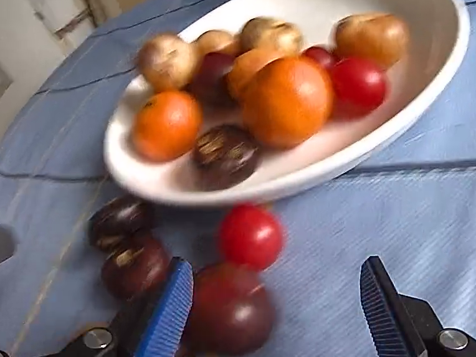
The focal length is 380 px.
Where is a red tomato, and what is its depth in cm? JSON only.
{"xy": [249, 233], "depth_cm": 16.2}
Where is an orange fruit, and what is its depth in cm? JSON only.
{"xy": [287, 104], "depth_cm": 18.2}
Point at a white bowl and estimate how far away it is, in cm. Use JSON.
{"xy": [314, 0], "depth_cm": 31.4}
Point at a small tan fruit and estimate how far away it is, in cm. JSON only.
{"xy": [166, 59], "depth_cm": 23.6}
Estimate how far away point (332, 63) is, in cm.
21.5
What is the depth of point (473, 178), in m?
0.16
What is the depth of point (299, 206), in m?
0.19
